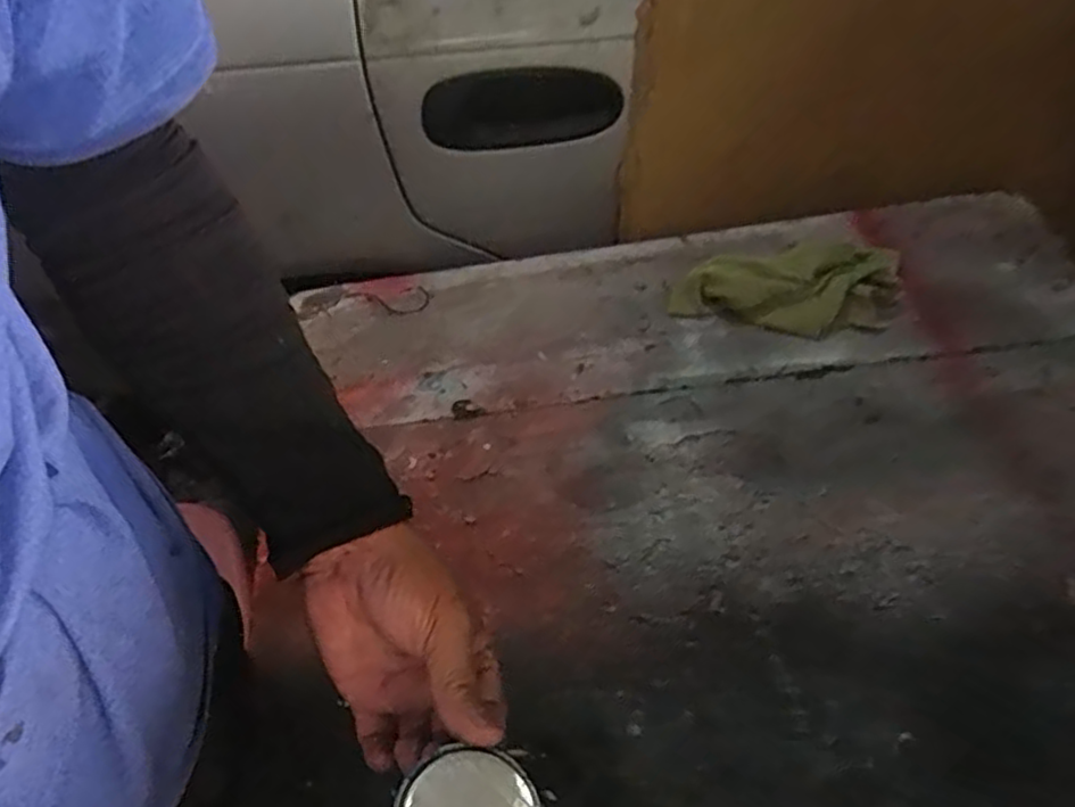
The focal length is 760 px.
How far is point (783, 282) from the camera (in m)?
0.654
